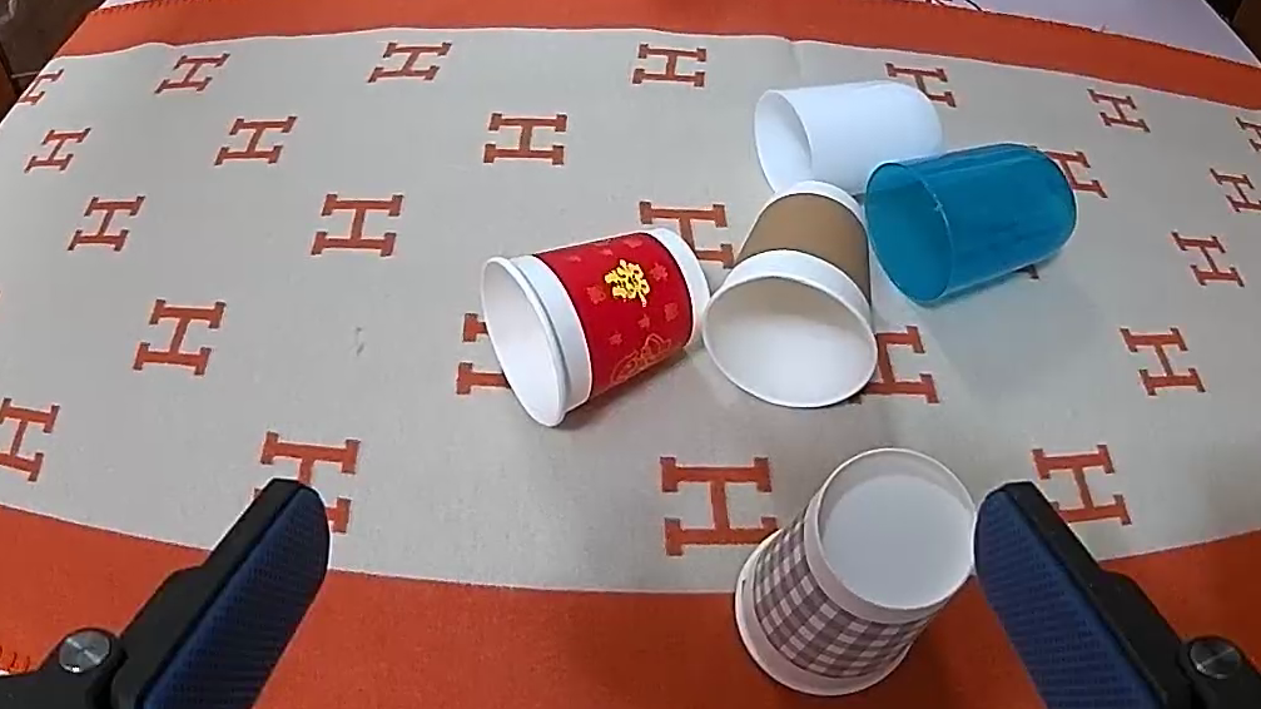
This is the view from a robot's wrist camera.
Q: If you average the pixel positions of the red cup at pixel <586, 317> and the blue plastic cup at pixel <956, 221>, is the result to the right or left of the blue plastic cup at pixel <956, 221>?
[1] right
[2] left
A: 2
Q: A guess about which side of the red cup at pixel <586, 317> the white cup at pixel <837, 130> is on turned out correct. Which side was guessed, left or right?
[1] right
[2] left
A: 1
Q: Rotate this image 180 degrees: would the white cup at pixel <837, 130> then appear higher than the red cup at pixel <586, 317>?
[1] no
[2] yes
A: 1
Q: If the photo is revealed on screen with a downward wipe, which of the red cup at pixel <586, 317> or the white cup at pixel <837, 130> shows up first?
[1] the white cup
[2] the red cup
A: 1
